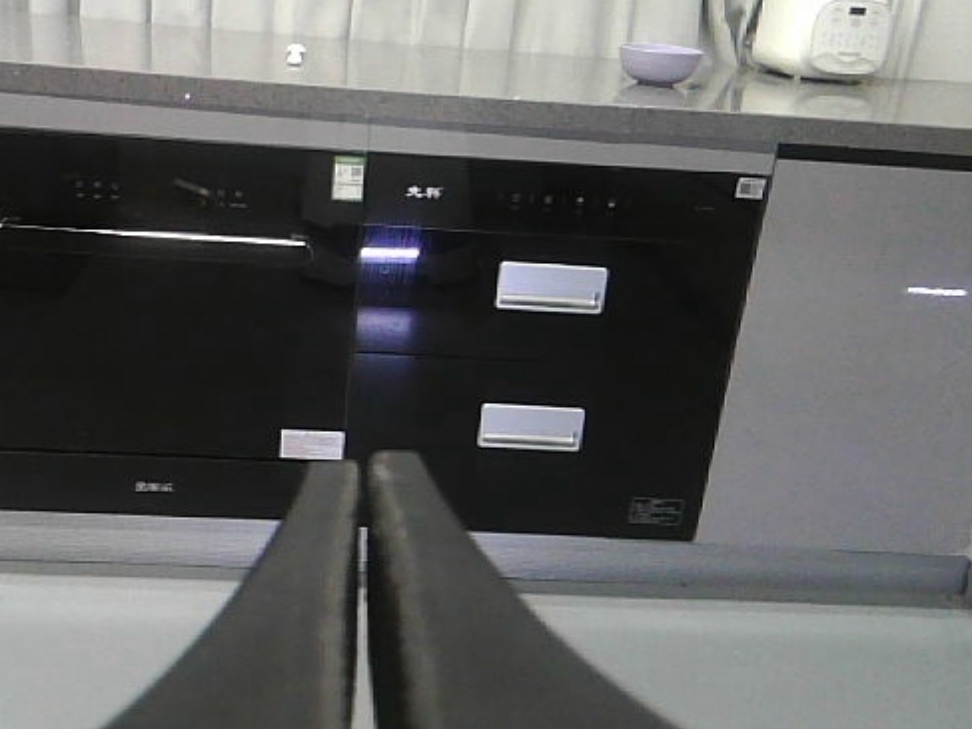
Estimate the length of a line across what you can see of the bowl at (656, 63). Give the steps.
Real size: about 11.2 cm
Edges: (622, 61), (696, 67)
Size in pixels = sqrt((696 - 622)^2 + (67 - 61)^2) = 74 px
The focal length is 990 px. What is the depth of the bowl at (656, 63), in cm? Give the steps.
Depth = focal length * real size / size in pixels = 990 * 11.2 / 74 = 149.8 cm
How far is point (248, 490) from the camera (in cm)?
158.6
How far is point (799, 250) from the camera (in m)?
1.478
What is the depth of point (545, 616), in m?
1.605
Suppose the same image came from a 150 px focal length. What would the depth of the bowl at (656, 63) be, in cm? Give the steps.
Depth = focal length * real size / size in pixels = 150 * 11.2 / 74 = 22.7 cm
